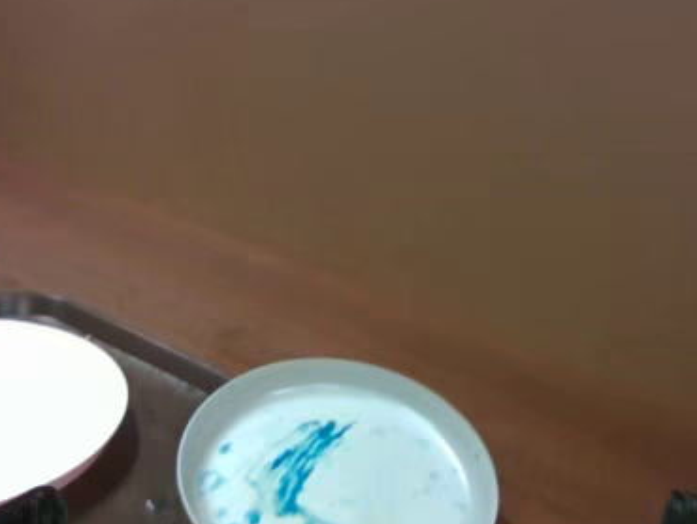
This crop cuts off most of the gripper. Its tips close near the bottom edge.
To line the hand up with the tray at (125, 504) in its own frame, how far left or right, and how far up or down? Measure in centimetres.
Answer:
It's 13.0cm left and 16.8cm down in the gripper's frame.
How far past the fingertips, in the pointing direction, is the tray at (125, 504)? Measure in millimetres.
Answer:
179mm more.
